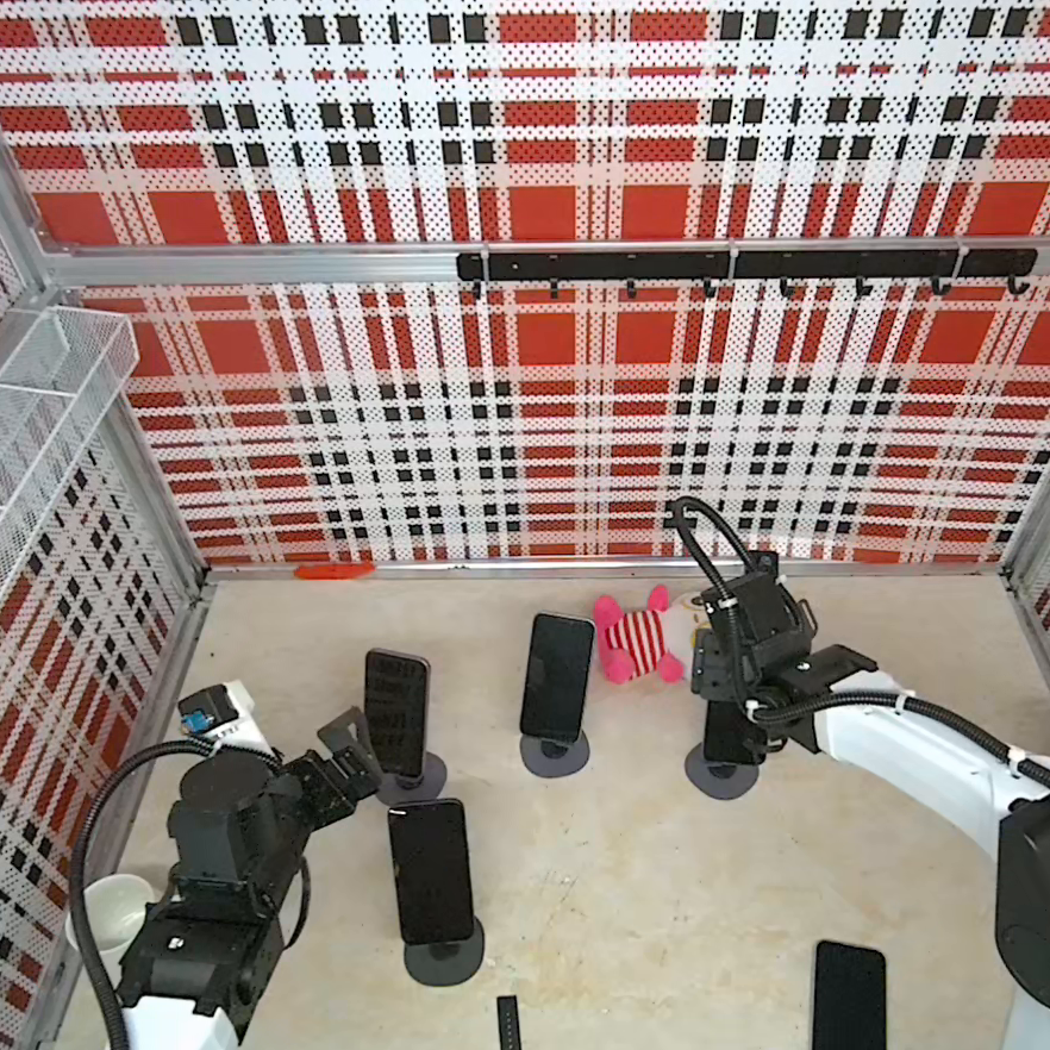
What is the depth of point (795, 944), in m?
0.89
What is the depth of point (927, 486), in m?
1.19
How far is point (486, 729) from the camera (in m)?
1.06
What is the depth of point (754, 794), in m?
1.01
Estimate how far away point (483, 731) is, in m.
1.07
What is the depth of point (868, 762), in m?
0.63
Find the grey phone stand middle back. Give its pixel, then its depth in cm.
(543, 756), 103.8 cm
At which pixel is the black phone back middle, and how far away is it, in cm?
(552, 700), 96.4 cm
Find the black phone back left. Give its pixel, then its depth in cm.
(398, 685), 92.4 cm
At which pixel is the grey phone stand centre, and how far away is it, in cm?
(723, 781), 101.8 cm
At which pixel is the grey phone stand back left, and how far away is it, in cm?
(430, 787), 101.3 cm
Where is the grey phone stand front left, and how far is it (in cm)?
(429, 961), 88.3 cm
